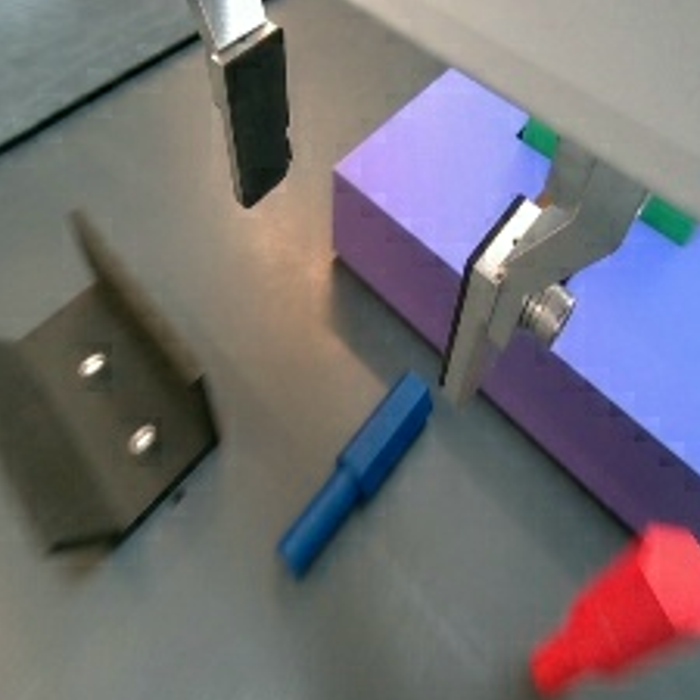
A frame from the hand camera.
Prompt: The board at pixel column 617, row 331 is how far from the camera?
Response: about 238 millimeters

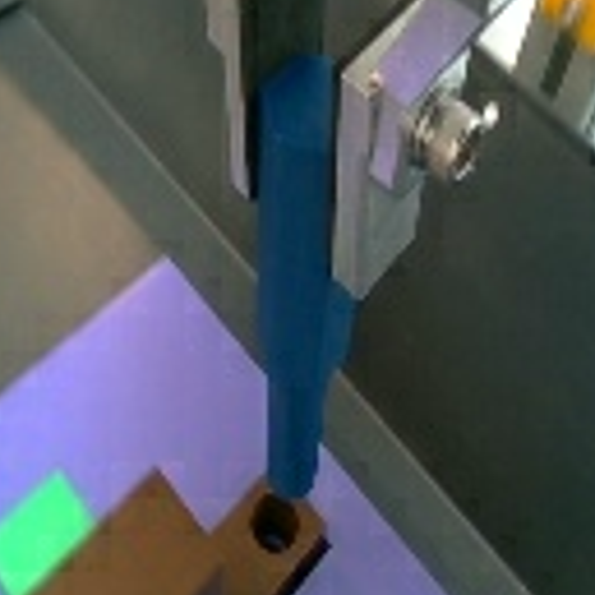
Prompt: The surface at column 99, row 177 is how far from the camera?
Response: about 438 millimeters

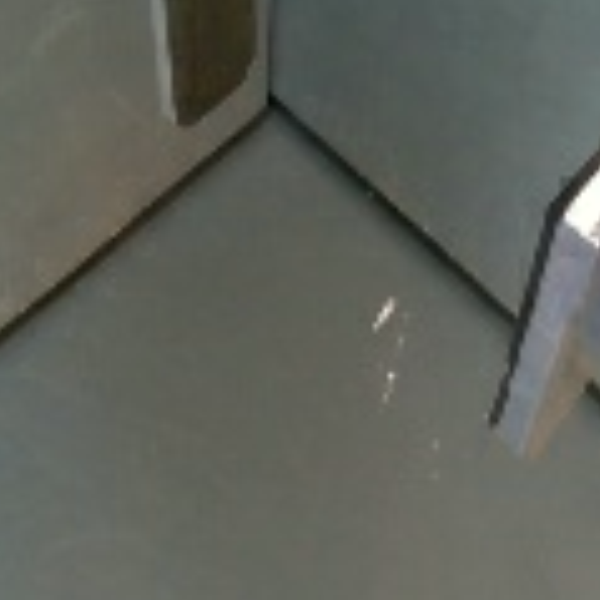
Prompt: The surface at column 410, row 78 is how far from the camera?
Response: about 403 millimeters

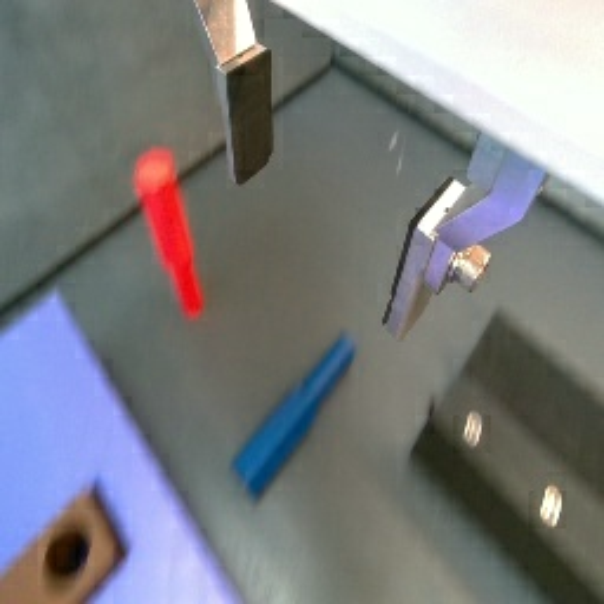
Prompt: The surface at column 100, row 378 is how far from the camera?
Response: about 203 millimeters

